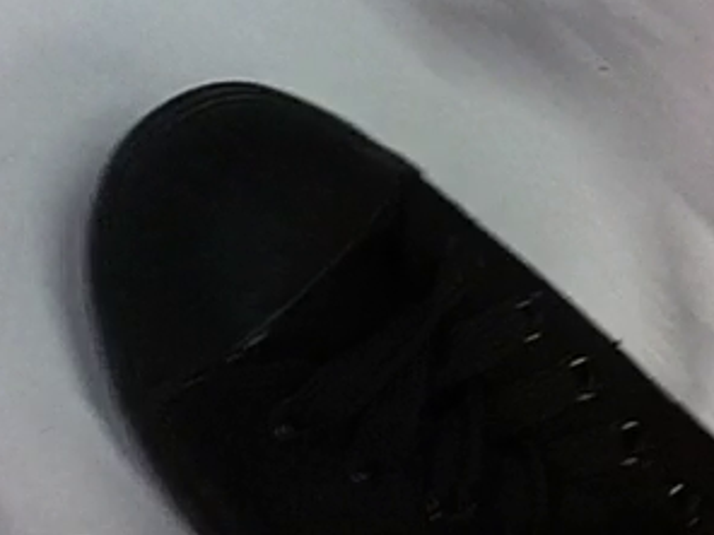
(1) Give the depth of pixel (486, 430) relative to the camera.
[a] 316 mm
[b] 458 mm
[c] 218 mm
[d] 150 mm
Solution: [d] 150 mm
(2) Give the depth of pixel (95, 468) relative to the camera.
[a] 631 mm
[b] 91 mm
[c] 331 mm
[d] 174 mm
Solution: [d] 174 mm
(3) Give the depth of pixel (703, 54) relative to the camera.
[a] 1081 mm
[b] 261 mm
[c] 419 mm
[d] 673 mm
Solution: [b] 261 mm
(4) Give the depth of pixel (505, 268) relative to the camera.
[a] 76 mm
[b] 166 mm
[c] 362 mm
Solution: [b] 166 mm
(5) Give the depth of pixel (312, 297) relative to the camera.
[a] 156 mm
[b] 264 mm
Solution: [a] 156 mm
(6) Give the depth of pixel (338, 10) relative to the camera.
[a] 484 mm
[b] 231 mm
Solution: [b] 231 mm
